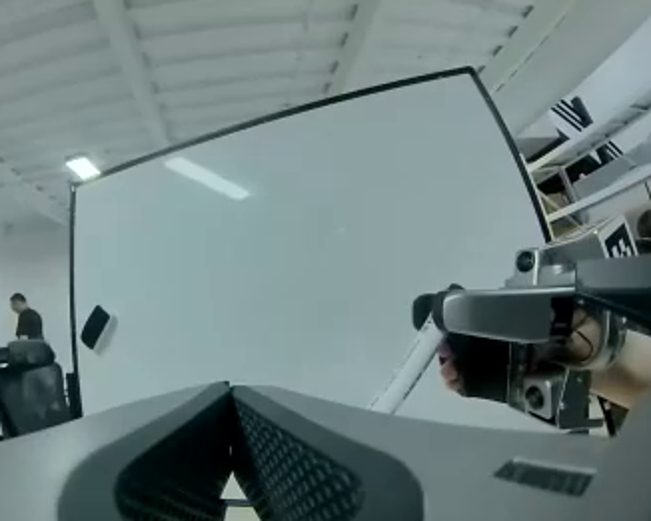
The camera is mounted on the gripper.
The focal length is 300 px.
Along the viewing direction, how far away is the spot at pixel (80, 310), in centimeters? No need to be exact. around 64 centimeters
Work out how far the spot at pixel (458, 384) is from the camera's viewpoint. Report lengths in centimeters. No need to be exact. around 23 centimeters
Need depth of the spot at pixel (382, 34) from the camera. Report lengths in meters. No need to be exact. around 1.96 meters
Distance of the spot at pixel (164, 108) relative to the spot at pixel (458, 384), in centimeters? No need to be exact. around 259 centimeters
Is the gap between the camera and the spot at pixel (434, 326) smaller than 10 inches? yes
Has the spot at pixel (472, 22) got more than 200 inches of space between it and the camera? no
